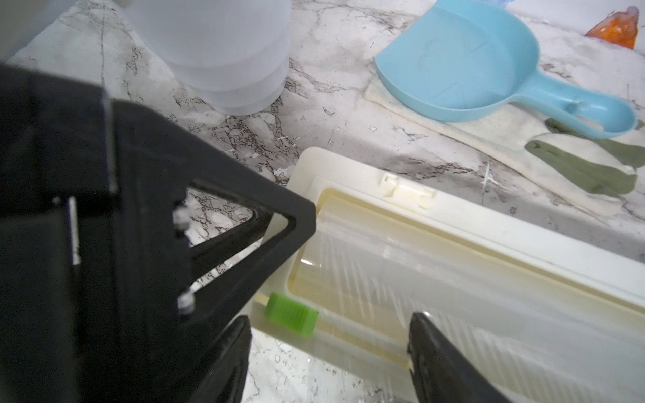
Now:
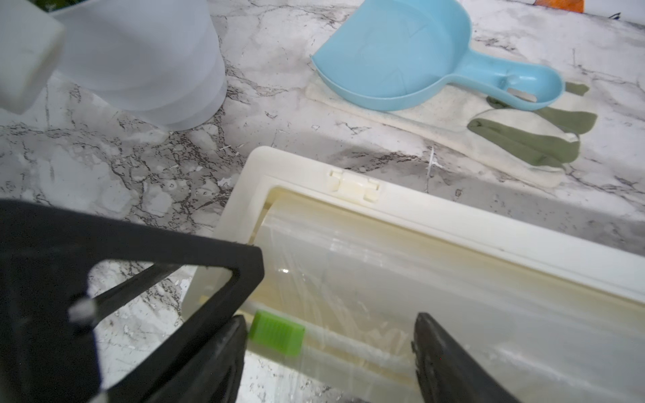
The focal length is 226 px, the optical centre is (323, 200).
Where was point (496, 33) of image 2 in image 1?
[552, 59]
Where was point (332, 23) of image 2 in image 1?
[390, 29]
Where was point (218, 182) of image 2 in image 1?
[274, 171]
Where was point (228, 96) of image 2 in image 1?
[286, 87]
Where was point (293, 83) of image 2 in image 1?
[351, 82]
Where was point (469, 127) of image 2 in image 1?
[526, 147]
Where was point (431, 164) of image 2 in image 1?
[487, 179]
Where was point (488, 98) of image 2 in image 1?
[546, 121]
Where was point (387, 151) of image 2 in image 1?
[443, 161]
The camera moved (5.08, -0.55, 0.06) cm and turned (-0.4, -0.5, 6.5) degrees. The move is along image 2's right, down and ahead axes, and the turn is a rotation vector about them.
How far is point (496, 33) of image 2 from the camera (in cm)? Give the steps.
In image 1: (552, 59)
Lens distortion: small, but non-square pixels can throw off triangulation
Depth by eye: about 25.4 cm
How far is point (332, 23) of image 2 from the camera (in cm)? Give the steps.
In image 1: (390, 29)
Lens distortion: small, but non-square pixels can throw off triangulation
Depth by eye: about 26.9 cm
